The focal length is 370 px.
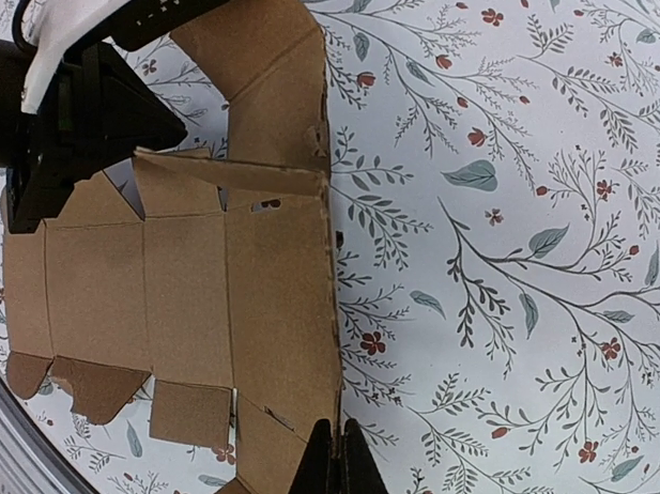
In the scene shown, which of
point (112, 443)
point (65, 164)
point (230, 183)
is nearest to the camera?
point (65, 164)

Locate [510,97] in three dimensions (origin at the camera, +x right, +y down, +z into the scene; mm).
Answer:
(117, -96, 202)

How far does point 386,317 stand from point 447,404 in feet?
0.218

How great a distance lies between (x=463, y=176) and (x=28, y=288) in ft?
1.067

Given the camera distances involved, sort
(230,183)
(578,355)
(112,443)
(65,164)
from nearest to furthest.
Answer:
(65,164), (230,183), (578,355), (112,443)

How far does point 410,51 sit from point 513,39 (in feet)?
0.259

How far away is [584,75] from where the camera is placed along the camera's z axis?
0.649 feet

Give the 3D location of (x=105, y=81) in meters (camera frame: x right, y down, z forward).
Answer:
(-0.098, -0.072, 0.127)

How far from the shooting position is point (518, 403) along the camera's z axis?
0.627 feet

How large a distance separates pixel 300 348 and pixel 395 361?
78mm

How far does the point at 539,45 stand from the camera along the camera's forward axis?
20.2 cm

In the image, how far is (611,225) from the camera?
0.626 feet

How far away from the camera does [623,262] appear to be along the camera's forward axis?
0.189m

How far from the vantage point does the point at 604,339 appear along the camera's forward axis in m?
0.187

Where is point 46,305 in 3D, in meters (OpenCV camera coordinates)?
(-0.216, 0.045, 0.218)

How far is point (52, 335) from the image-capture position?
218 millimetres

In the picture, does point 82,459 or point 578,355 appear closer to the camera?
point 578,355

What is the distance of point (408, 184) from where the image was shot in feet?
0.675

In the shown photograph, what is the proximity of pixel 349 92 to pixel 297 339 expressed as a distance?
0.496 feet

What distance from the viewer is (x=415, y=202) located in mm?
205

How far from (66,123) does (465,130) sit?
0.679ft

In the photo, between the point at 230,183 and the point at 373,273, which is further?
the point at 373,273

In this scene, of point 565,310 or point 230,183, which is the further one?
point 565,310
